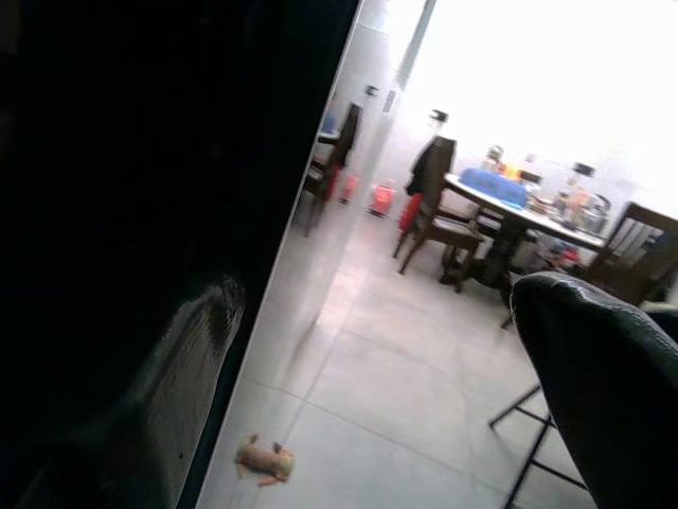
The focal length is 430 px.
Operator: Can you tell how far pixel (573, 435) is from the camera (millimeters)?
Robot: 83
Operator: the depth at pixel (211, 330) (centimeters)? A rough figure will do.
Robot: 8
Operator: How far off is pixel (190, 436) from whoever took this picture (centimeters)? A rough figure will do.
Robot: 7
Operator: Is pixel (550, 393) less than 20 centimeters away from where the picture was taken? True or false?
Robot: True
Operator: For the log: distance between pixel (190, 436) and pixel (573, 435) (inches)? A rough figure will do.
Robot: 3
